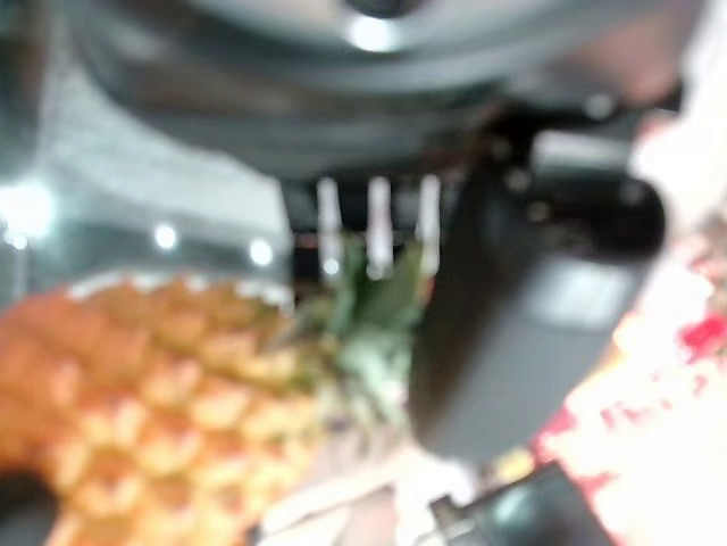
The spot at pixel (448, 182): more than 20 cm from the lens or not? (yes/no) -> No.
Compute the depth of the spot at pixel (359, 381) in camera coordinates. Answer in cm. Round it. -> Around 12 cm.
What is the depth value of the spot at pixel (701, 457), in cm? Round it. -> Around 94 cm.
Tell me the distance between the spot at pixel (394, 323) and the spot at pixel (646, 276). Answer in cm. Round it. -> Around 9 cm.
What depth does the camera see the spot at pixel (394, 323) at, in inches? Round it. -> Around 5 in.
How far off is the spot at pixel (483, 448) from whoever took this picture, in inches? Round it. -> Around 3 in.
